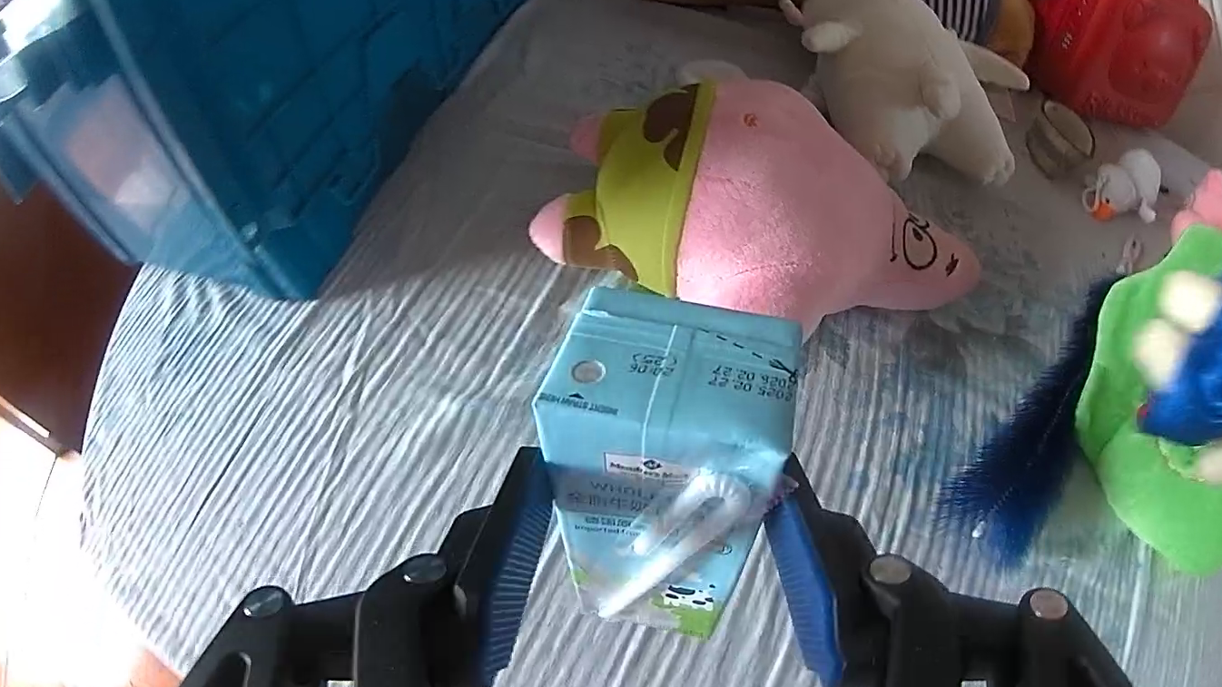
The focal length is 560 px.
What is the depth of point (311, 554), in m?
0.256
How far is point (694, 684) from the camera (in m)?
0.232
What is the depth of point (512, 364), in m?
0.328
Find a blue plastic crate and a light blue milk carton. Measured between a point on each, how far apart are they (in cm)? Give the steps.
Blue plastic crate: at (241, 44), depth ≈ 17.7 cm
Light blue milk carton: at (665, 405), depth ≈ 10.0 cm
Gap across the image ≈ 23.3 cm
Depth gap = 17.7 − 10.0 = 7.7 cm
Distance = √(gap across the image² + depth gap²) = √(23.3² + 7.7²) = 24.5 cm
